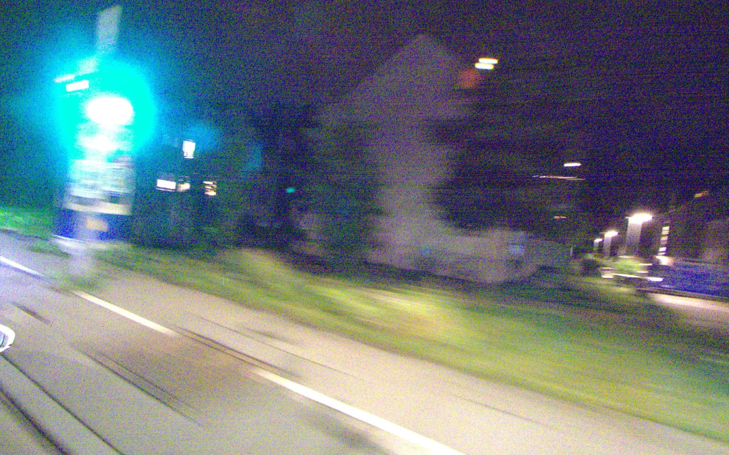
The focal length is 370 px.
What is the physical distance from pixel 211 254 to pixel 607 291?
17.7 m

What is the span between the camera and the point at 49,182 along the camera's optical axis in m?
10.3

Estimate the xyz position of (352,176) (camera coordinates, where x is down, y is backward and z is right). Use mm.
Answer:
(-1586, -10037, -354)

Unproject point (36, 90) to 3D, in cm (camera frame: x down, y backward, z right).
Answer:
(-753, -1986, -1748)

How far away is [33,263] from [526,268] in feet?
69.5

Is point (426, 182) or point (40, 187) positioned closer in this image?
point (40, 187)

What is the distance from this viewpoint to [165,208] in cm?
1405

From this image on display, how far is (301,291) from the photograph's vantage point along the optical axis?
6455 mm

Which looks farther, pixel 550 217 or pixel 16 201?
pixel 16 201

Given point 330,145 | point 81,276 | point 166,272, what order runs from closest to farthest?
point 81,276 → point 166,272 → point 330,145

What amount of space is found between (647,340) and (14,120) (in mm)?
28456

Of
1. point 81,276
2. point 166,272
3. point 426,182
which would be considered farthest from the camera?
point 426,182

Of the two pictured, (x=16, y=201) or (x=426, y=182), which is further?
(x=426, y=182)

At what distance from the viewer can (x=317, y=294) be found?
6.18m

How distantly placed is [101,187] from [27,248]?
6.68 feet

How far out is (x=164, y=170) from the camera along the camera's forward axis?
28.4 metres

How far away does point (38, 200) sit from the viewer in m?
10.7

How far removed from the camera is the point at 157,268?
7343mm

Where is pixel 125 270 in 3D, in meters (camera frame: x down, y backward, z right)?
(0.59, -6.96, -4.48)

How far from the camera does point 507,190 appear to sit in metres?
8.19

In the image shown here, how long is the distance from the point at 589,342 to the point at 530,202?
2.56 meters

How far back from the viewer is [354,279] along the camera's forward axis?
10.3 meters

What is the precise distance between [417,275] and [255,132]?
8.16m
